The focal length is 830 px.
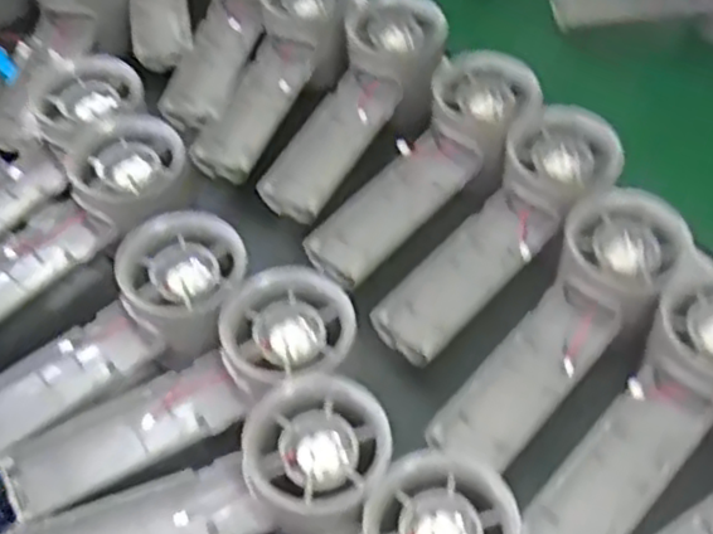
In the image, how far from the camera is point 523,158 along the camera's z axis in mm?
426

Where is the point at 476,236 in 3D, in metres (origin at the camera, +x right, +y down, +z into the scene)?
(0.061, -0.016, 0.418)

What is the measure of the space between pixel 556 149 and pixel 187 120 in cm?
21.0

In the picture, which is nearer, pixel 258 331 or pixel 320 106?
pixel 258 331

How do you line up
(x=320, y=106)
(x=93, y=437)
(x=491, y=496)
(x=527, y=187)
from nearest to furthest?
(x=491, y=496) < (x=93, y=437) < (x=527, y=187) < (x=320, y=106)

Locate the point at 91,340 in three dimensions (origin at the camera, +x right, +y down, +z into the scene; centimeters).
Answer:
(-12.2, 3.4, 38.6)

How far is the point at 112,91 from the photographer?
0.465 m

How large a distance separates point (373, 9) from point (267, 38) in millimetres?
68

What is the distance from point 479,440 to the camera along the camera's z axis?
1.163 ft

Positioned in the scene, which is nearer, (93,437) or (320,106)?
(93,437)

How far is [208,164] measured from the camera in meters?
0.458

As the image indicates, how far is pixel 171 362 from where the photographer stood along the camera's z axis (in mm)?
380

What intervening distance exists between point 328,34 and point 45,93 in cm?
16.6

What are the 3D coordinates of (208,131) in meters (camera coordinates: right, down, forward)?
(-0.084, -0.077, 0.477)

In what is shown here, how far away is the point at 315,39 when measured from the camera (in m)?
0.511

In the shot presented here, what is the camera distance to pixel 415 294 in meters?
0.400

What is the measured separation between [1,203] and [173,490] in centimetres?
19.7

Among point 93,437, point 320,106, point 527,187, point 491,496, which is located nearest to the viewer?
point 491,496

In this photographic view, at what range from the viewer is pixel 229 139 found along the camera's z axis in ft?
1.549

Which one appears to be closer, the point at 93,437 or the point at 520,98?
the point at 93,437

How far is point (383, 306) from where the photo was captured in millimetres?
394

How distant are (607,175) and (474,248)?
0.253ft

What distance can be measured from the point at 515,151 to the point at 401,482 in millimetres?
194
